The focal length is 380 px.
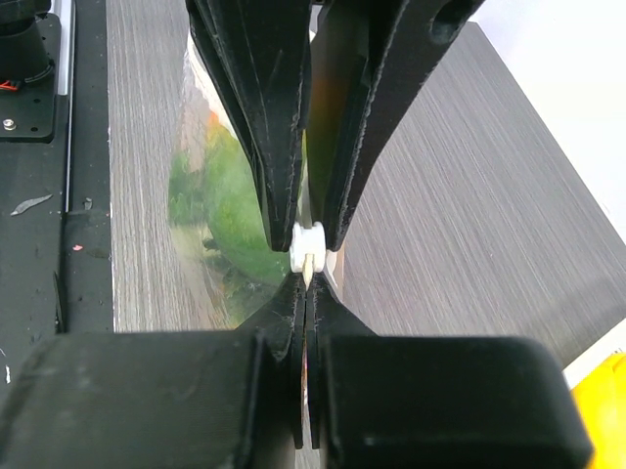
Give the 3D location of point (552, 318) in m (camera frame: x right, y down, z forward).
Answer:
(0.292, 0.103, 0.467)

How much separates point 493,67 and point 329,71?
2.485 feet

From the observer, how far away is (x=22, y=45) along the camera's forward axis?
1.246 feet

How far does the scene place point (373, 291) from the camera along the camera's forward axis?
41.4cm

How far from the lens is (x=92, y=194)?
1.273ft

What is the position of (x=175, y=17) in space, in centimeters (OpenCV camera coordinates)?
(-19.9, -31.1, 54.3)

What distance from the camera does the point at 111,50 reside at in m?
0.478

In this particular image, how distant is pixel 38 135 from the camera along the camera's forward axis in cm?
38.5

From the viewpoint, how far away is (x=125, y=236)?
1.205 feet

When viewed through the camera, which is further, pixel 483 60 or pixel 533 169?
pixel 483 60

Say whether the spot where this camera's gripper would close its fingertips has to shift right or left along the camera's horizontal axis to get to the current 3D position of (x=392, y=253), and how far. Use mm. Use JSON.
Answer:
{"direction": "right", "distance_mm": 94}

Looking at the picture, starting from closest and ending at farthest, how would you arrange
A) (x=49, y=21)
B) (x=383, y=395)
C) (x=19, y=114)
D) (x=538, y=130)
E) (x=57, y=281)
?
1. (x=383, y=395)
2. (x=57, y=281)
3. (x=19, y=114)
4. (x=49, y=21)
5. (x=538, y=130)

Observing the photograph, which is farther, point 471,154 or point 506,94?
point 506,94

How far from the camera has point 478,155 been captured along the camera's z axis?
0.580 metres

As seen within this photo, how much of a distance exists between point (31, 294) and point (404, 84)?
0.359 m

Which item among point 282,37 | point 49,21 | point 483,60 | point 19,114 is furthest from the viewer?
point 483,60

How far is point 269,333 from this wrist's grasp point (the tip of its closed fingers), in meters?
0.065

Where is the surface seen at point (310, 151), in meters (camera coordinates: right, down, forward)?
(-0.001, -0.028, 0.129)

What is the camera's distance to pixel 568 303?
48.6 centimetres

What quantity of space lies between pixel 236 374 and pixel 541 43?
83.8 centimetres

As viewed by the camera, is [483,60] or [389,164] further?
[483,60]

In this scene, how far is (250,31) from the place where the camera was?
7.0cm

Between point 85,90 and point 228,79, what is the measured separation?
0.454 metres

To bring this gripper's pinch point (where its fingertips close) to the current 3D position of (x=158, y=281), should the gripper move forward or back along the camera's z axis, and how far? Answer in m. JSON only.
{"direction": "forward", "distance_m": 0.206}

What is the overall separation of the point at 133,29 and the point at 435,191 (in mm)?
460

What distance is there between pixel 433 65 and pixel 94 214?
0.385 metres

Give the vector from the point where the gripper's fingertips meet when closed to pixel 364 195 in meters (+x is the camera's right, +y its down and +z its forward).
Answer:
(0.065, -0.065, 0.328)
